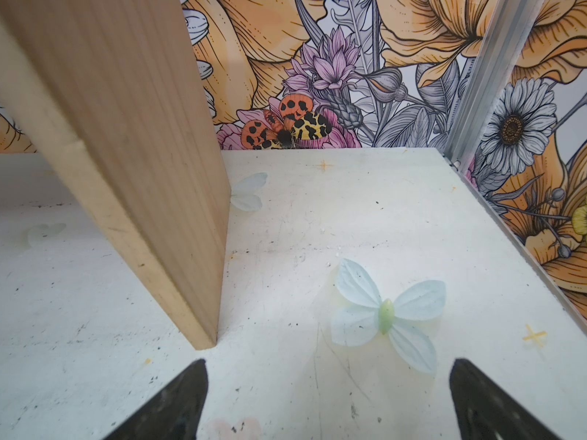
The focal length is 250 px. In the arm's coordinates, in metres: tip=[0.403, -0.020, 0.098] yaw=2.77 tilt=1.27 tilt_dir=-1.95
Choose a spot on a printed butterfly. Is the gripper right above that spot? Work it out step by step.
Printed butterfly: at (298, 124)
Spot straight below the gripper: (324, 427)
Gap right in the image ≈ -0.047 m
Gap up in the image ≈ 0.384 m
Image right, in the arm's axes = (cos(yaw), sin(yaw)) = (cos(2.77), sin(2.77)) = (-0.932, 0.363)
Image up, in the arm's axes = (-sin(yaw), cos(yaw)) = (-0.363, -0.932)
Move = gap right × image right + gap up × image up = -0.047 × (-0.932, 0.363) + 0.384 × (-0.363, -0.932) = (-0.096, -0.375) m
Goal = tip + move = (0.403, -0.020) + (-0.096, -0.375) = (0.307, -0.395) m
Length of the move = √((-0.096)² + (-0.375)²) = 0.387 m
Lined up (within 0.02 m)? 0.387 ≥ 0.02, so no
